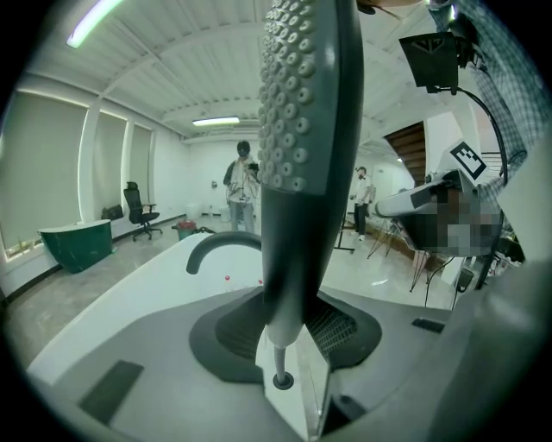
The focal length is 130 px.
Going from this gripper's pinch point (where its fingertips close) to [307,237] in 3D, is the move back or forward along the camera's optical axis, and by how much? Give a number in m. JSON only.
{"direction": "back", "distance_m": 0.049}

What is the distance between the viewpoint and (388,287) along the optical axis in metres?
1.20

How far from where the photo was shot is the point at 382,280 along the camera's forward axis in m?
1.32

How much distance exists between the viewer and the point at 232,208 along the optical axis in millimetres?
1837

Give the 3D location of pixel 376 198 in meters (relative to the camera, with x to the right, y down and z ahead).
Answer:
(3.816, -0.861, 4.434)

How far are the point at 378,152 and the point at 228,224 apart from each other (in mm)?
5420

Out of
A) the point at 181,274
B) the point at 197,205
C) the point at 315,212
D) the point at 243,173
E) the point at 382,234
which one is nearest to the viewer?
the point at 315,212

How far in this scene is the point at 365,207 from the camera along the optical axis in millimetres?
2744

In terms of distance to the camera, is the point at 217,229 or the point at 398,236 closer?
the point at 398,236

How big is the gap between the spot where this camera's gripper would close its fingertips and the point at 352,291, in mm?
1533

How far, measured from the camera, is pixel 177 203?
3571 mm

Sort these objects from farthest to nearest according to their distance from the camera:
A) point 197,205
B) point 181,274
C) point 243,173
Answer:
point 197,205
point 243,173
point 181,274

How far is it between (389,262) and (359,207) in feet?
4.80

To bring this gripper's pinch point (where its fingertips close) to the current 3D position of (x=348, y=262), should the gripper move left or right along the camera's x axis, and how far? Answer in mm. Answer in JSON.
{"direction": "right", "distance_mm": 1048}

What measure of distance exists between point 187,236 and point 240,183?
1156mm

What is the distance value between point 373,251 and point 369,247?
0.30m

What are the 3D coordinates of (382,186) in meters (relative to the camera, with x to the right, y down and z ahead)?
(4.080, -1.350, 4.315)

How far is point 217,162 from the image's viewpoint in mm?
3880

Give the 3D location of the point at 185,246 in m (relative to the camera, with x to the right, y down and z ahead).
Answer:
(-0.693, 0.196, 0.821)

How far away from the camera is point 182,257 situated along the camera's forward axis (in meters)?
0.76

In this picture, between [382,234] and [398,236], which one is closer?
[398,236]

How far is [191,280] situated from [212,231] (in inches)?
58.90

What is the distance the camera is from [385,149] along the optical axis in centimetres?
327.6

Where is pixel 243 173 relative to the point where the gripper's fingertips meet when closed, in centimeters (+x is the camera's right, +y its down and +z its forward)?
(-50.7, -69.2, 157.0)

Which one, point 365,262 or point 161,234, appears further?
point 161,234

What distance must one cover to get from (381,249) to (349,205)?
2.58 metres

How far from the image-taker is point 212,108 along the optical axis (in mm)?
2180
